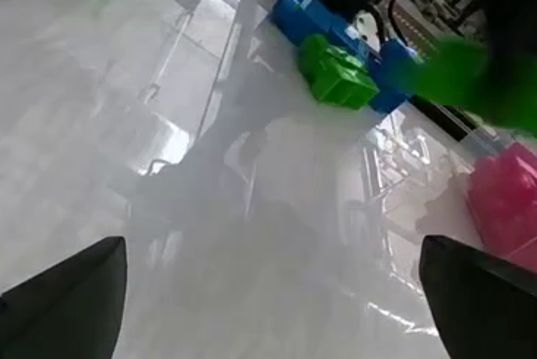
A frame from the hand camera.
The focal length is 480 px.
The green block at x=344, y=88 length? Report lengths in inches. 3 in
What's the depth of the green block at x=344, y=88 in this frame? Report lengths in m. 0.44 m
